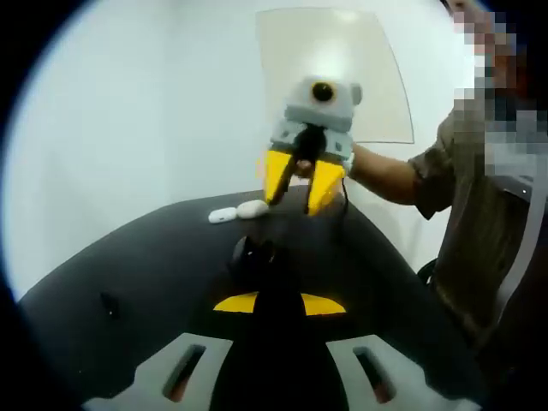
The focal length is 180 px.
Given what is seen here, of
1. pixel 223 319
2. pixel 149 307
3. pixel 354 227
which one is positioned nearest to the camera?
pixel 223 319

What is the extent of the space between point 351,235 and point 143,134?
31.60 inches

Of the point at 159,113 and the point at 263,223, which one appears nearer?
the point at 263,223

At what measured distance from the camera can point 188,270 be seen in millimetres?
182

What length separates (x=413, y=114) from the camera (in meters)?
0.55

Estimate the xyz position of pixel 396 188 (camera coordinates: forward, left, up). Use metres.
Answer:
(0.256, -0.193, 0.037)

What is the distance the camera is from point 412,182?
0.24m

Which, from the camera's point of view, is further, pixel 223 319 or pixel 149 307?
pixel 149 307

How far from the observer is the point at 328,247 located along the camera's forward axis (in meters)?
0.20

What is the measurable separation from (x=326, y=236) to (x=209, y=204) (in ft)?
1.42

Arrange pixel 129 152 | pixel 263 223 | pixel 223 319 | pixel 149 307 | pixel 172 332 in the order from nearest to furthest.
pixel 223 319 < pixel 172 332 < pixel 149 307 < pixel 263 223 < pixel 129 152

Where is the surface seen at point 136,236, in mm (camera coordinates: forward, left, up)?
(320, 334, -59)

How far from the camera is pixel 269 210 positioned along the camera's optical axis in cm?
38.5

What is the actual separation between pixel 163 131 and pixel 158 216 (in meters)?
0.42

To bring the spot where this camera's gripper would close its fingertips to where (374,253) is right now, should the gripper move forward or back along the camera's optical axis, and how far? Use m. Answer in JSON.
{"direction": "forward", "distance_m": 0.046}

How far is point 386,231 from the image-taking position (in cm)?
69.0

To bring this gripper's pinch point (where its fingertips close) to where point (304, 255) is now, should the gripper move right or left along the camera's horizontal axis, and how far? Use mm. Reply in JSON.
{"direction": "right", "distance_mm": 28}

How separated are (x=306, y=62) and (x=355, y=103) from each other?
56.7 centimetres

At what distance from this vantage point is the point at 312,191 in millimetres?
113

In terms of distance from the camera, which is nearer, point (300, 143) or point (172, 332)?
point (172, 332)

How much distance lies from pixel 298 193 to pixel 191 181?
48.1 cm

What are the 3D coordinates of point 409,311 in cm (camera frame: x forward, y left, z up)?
(8.8, -9.0, -7.0)

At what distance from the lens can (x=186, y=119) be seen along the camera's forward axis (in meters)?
0.62

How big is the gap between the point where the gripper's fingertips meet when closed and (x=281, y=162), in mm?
87

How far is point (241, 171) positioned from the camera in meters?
0.68

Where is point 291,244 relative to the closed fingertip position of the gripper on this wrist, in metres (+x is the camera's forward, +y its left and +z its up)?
(0.099, -0.016, 0.009)

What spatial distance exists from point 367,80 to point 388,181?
0.58 m
